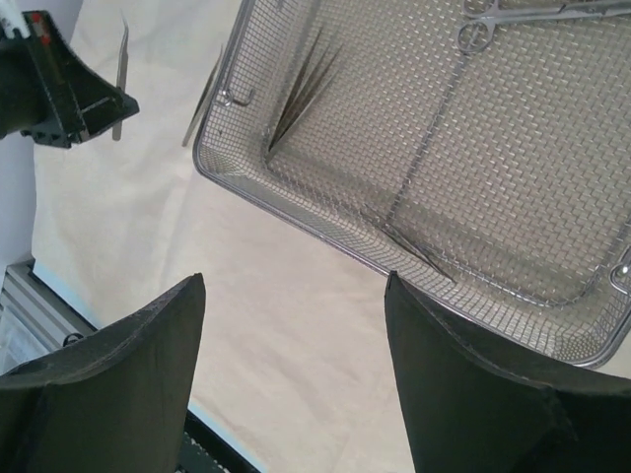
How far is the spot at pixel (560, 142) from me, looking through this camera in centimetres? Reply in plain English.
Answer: Approximately 30.8 cm.
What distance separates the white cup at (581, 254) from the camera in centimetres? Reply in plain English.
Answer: There isn't a white cup in this view.
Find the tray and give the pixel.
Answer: (508, 168)
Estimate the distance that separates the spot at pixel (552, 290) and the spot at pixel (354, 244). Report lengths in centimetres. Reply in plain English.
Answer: The distance is about 14.6 cm.
